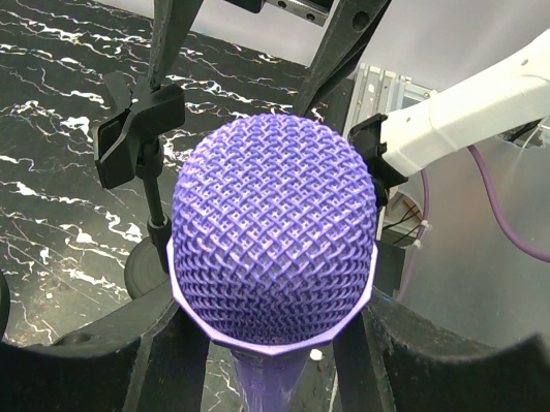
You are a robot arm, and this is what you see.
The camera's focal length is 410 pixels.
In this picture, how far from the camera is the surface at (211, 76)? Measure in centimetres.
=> The depth is 68.1 centimetres.
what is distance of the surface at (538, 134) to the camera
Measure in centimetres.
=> It's roughly 73.1 centimetres from the lens.
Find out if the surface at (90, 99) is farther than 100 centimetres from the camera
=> no
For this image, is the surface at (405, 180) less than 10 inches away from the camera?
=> no
